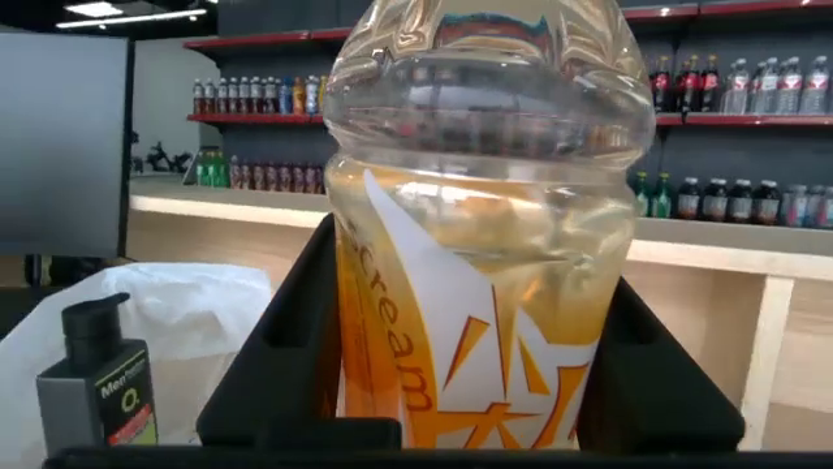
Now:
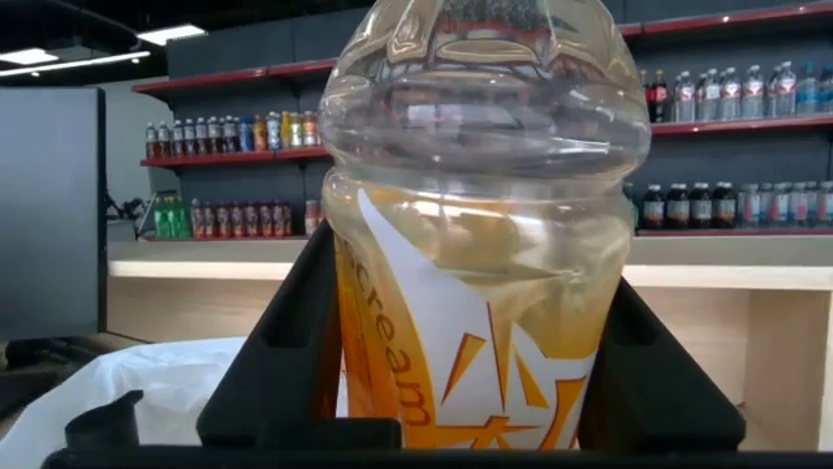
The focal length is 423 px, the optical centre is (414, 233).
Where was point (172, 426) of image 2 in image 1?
[164, 339]
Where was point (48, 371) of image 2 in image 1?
hidden
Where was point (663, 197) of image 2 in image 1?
[699, 191]
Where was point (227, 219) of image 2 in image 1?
[262, 178]
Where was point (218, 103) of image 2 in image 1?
[262, 64]
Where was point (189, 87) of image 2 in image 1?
[235, 46]
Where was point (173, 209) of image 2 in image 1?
[214, 164]
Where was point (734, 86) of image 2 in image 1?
[795, 78]
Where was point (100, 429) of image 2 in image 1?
[86, 316]
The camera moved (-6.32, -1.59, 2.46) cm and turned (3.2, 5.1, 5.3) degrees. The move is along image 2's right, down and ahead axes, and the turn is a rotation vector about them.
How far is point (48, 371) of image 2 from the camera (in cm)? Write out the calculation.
Same point in image 1: hidden, so can't triangulate
Depth by eye ≈ 58.2 cm
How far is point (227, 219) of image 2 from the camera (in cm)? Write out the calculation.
Same point in image 1: (262, 178)
Lens distortion: small
Without the rotation = (262, 178) rotated by (-3.2, -5.1, -5.3) degrees = (215, 217)
Parallax in x = 215 - 227 = -12 px
Pixels from centre = 215 - 414 = -199 px
Depth = (focal length × move right - pixels from centre × move ahead) / parallax = (423 × (-6.32) - (-199) × 2.46) / (-12) = (-2673.36 - (-489.54)) / (-12) = -2183.82 / (-12) = 182.0 cm
